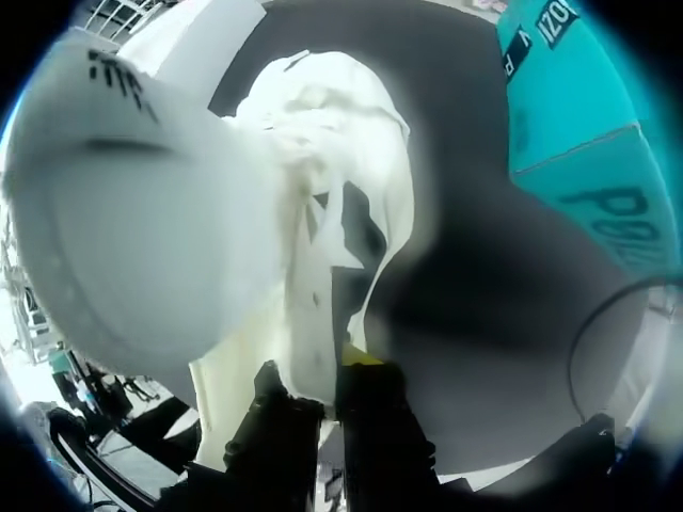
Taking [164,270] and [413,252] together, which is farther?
[164,270]

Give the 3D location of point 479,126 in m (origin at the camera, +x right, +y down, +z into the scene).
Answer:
(0.138, -0.124, 0.154)

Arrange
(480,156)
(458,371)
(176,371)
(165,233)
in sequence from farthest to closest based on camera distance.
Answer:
(176,371) → (165,233) → (458,371) → (480,156)

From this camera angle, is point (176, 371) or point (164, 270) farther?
point (176, 371)

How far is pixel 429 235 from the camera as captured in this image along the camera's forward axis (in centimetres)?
17.5

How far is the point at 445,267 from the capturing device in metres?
0.175

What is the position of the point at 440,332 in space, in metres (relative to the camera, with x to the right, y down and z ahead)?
(0.096, 0.068, 0.181)

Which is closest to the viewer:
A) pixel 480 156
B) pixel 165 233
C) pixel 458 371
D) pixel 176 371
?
pixel 480 156

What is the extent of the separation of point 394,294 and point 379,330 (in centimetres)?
3.5

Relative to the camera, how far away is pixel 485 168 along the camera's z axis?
159mm

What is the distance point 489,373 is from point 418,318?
11.5 cm

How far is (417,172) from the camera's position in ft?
0.556

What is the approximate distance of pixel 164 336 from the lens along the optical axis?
0.251 metres

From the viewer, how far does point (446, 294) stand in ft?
0.580

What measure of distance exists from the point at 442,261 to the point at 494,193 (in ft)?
0.270

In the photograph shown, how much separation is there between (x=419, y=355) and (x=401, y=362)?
0.060 feet

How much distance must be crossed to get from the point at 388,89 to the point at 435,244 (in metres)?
0.150

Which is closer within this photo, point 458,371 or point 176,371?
point 458,371

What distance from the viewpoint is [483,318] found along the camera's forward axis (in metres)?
0.171

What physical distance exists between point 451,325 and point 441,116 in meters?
0.192

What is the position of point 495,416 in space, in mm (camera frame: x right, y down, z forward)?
(204, 202, 175)

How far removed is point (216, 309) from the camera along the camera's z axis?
22.4 centimetres

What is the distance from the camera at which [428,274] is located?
0.178 metres
